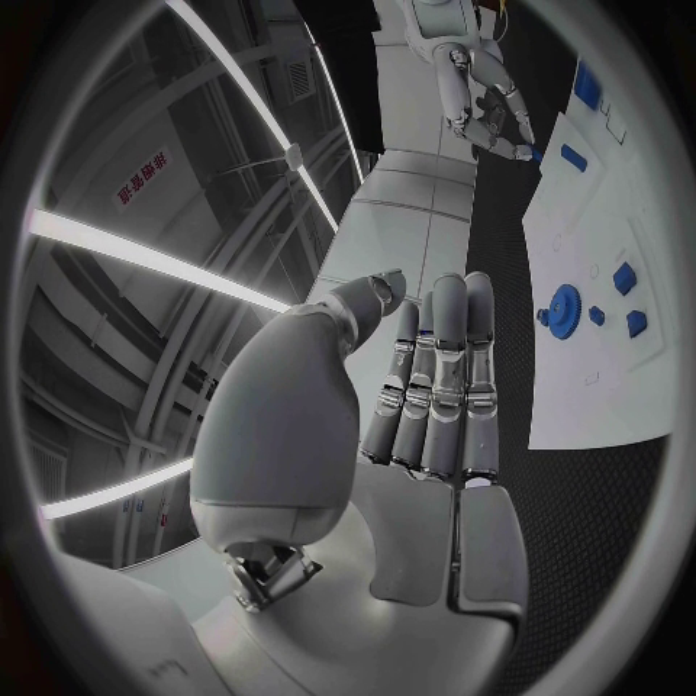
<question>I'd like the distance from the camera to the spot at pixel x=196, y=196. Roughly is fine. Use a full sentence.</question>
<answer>The estimated depth of the spot at pixel x=196, y=196 from the camera is 144 centimetres.</answer>
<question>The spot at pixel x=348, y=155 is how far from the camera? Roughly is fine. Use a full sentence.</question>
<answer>In camera coordinates, the spot at pixel x=348, y=155 has a depth of 342 centimetres.</answer>
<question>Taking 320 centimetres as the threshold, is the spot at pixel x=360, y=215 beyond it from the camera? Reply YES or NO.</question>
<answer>NO.</answer>
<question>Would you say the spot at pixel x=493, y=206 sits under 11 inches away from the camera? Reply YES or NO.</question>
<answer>NO.</answer>
